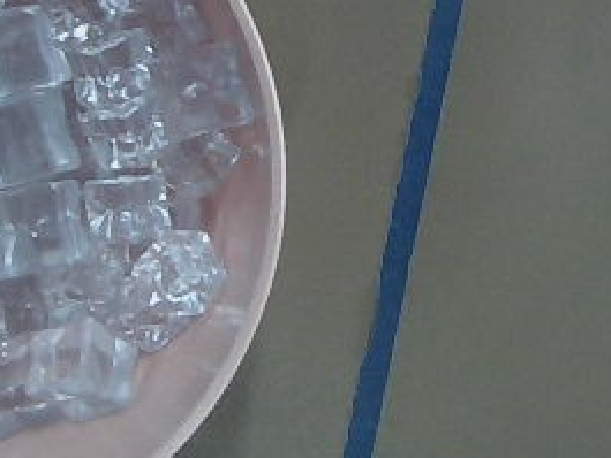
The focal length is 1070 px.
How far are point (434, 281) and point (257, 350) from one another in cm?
6.6

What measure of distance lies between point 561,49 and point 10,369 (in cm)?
20.7

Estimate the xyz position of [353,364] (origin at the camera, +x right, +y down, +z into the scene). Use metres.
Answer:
(0.017, 0.047, 0.379)

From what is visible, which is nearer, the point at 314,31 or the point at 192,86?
the point at 192,86

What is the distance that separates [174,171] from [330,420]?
11.5 centimetres

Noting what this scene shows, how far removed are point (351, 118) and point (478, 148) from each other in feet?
0.149

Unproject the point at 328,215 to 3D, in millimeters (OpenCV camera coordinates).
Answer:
(8, -5, 370)

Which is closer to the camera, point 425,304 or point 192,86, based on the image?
point 192,86

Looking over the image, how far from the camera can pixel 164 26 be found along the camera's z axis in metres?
0.311

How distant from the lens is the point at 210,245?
0.326m

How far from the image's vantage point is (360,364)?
0.379 meters

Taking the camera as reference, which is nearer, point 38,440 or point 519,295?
point 38,440

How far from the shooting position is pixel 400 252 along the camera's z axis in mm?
373

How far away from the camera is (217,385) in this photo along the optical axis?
281 mm

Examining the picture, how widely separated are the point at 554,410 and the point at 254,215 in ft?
0.490

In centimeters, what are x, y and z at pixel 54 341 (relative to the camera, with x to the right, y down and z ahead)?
(-7.4, 3.3, 32.7)

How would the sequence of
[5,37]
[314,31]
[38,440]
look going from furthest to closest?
[314,31] > [38,440] > [5,37]

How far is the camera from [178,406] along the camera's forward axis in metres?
0.296

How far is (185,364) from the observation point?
316 mm

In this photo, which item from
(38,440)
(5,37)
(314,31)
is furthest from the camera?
(314,31)

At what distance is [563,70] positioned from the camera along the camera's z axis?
0.363 metres

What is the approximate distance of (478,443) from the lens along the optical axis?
0.383 meters

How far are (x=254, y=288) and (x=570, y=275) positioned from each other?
14.3cm
